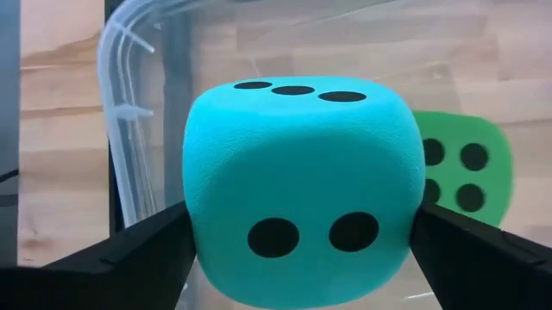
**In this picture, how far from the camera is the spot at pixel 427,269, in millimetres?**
Around 91 mm.

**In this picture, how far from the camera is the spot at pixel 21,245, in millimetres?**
Around 282 mm.

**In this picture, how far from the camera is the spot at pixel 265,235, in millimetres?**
Around 83 mm.

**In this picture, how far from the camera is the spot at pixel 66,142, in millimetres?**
Around 283 mm.

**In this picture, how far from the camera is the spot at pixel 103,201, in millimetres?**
Around 276 mm.

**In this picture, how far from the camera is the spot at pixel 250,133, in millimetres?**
Around 74 mm.

